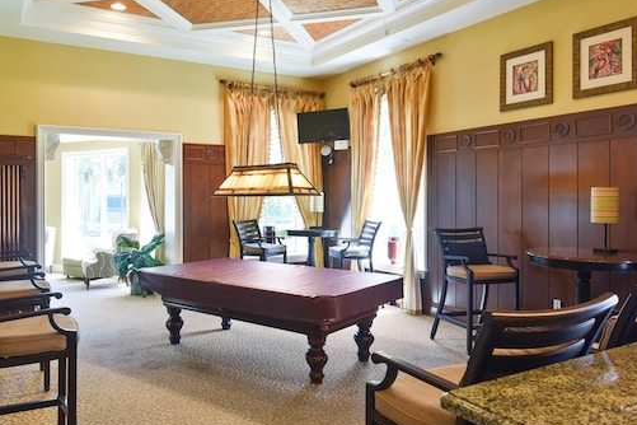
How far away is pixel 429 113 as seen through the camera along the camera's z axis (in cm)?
598

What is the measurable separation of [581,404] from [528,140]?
4396 millimetres

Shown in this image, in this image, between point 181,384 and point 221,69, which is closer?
point 181,384

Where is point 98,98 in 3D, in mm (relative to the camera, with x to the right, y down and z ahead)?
(-2723, -1408, 6088)

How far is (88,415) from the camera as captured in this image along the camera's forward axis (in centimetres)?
301

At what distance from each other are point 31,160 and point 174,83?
205 cm

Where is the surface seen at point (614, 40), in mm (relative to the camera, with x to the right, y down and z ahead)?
(2424, -1417, 4326)

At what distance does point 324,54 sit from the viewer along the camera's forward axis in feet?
22.4

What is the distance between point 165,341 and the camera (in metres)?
4.62

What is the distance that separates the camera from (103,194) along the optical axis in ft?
32.0

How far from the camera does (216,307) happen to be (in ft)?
13.2

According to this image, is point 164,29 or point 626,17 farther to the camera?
point 164,29

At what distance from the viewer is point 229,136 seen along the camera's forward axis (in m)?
7.00

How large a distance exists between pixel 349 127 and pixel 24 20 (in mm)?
4116

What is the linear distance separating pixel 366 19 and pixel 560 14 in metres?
2.02

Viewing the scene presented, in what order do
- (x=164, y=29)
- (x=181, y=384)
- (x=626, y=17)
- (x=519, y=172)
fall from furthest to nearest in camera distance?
(x=164, y=29) > (x=519, y=172) > (x=626, y=17) > (x=181, y=384)

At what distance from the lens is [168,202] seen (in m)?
7.01

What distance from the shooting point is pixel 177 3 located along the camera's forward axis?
5284 millimetres

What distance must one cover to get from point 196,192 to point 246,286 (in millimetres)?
3410

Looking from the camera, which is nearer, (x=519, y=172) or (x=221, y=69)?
(x=519, y=172)

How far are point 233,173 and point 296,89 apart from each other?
3357mm

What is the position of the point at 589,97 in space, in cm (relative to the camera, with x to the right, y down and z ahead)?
(232, -99, 452)

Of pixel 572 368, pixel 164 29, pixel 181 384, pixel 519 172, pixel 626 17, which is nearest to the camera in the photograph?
pixel 572 368
